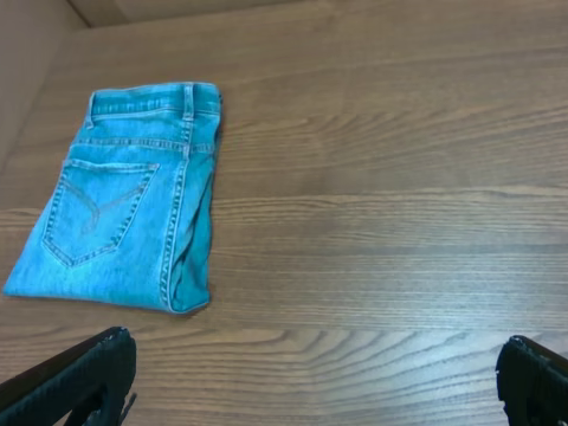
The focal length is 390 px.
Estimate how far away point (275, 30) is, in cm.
61.9
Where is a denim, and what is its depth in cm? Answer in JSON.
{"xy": [117, 247], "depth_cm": 44.3}
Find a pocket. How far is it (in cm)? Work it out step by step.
Position in the image: (101, 189)
Edges: (79, 264), (111, 164)
Size in pixels = √((111 − 79)² + (264 − 164)²) = 105 px
Actual size ≈ 13.5 cm
Distance = focal length × actual size ÷ size in pixels = 390 × 13.5 ÷ 105 = 50.1 cm
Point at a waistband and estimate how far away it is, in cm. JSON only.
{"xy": [191, 98], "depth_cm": 49.1}
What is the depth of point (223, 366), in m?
0.398
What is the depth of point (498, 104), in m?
0.490
